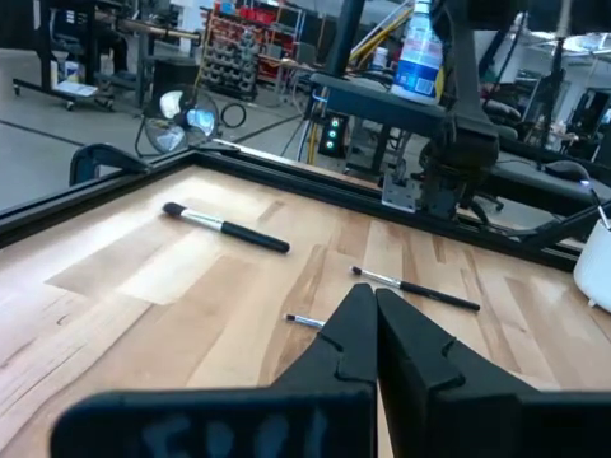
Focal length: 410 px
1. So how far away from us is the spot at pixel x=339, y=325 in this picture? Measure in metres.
It's 0.080 m away.
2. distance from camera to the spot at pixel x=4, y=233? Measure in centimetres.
Roughly 33.4 cm from the viewpoint.
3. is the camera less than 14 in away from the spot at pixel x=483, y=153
Nope
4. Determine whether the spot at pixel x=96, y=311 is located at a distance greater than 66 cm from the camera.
Nope
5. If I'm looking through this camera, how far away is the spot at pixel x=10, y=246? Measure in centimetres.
Close to 33.2 cm.
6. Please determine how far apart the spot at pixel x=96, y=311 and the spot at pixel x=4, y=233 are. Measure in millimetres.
Straight line: 116 mm.
